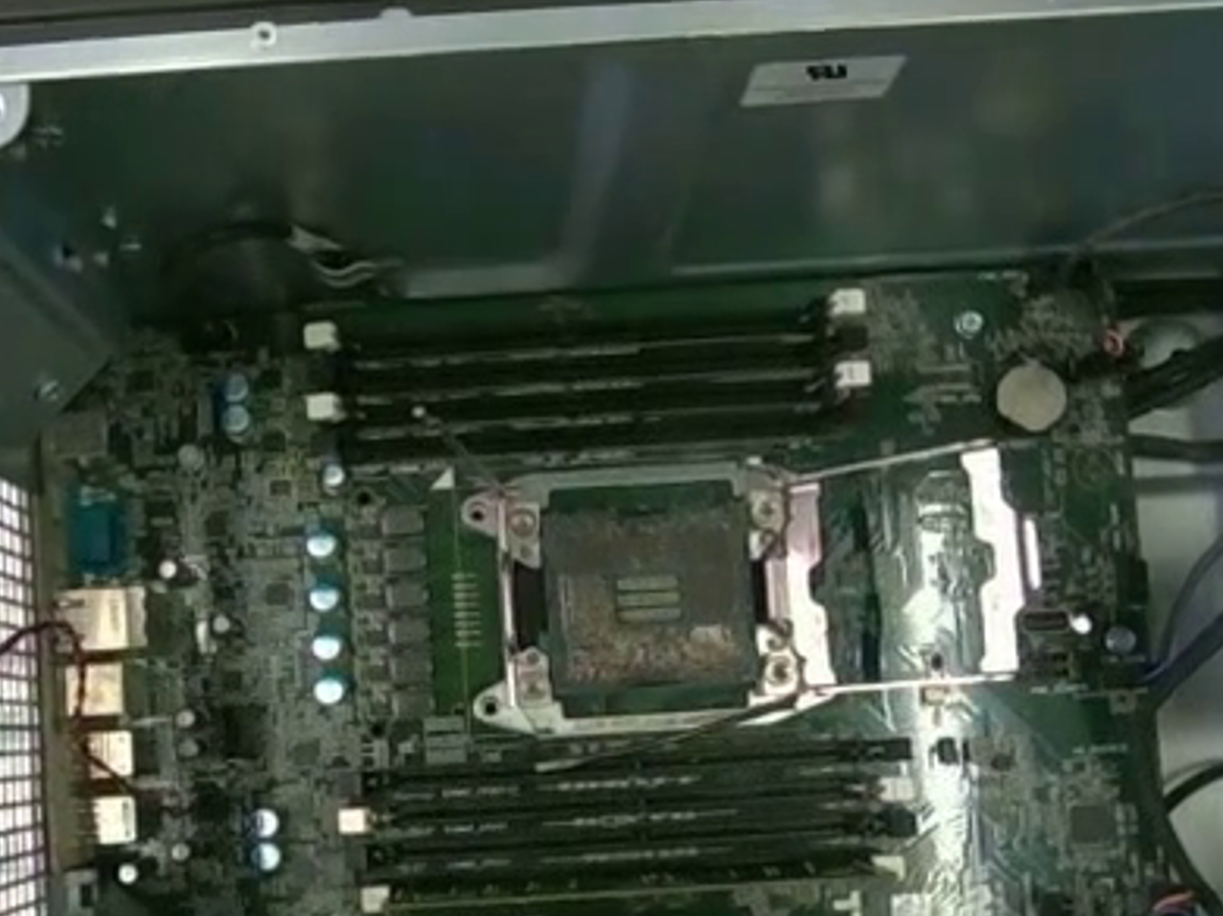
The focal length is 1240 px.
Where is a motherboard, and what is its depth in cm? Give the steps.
Pixel: (647, 622)
Endpoints: (76, 827), (1143, 751)
Span in the image = √((1143 − 76)² + (827 − 751)²) = 1070 px
True span ≈ 30.2 cm
Depth = focal length × true span / span in the image = 1240 × 30.2 / 1070 = 35.0 cm
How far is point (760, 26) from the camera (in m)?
0.215
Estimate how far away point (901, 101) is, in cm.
26.5
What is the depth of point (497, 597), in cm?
35.9
